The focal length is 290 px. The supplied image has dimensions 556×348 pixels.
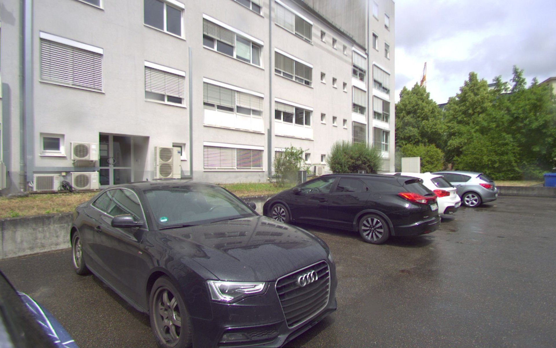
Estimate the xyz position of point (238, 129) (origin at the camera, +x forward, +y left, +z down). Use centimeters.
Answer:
(1597, 195, -232)

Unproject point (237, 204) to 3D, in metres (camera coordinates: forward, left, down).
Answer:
(4.02, 0.50, 0.43)

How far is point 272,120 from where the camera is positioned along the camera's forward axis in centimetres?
1784

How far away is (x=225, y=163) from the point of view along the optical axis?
1529 centimetres

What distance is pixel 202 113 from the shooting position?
14.1 meters

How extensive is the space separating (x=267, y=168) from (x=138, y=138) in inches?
293

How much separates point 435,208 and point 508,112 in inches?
876

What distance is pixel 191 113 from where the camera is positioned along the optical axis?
13562 millimetres

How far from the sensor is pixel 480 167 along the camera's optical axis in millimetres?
23376

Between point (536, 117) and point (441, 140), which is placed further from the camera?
point (441, 140)

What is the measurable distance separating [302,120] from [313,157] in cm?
324

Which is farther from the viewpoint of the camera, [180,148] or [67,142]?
[180,148]

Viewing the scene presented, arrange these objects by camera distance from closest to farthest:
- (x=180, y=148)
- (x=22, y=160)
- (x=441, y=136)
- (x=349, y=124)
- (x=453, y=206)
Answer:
(x=453, y=206) < (x=22, y=160) < (x=180, y=148) < (x=349, y=124) < (x=441, y=136)

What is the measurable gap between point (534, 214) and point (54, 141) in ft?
55.4

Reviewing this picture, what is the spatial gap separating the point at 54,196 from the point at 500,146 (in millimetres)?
28147

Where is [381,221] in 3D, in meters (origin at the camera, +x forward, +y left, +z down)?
(5.92, -2.22, 0.96)

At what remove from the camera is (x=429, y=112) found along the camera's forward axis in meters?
38.8

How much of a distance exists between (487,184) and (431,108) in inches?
1253

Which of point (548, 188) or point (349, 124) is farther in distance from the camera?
point (349, 124)

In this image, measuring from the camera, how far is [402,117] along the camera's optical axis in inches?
1593

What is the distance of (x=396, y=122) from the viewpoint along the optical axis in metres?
40.4

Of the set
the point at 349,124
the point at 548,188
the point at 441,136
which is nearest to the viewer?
the point at 548,188

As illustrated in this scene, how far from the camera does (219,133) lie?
14.9 m
